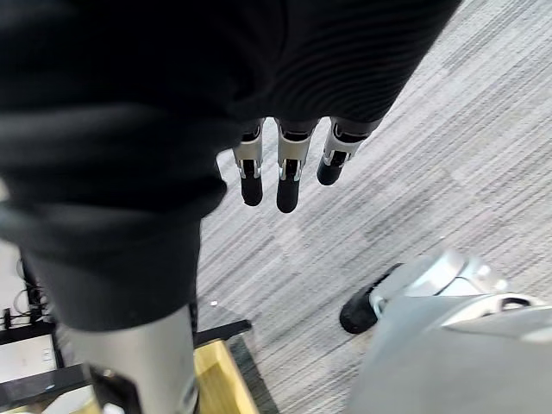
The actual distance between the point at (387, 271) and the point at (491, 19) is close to 22 inches.
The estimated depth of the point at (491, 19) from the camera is 20 inches.
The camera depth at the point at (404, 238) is 20 inches.
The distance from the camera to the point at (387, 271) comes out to 21 inches.
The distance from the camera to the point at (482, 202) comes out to 18 inches.
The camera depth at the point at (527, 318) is 3 inches.
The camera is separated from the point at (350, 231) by 22 inches.
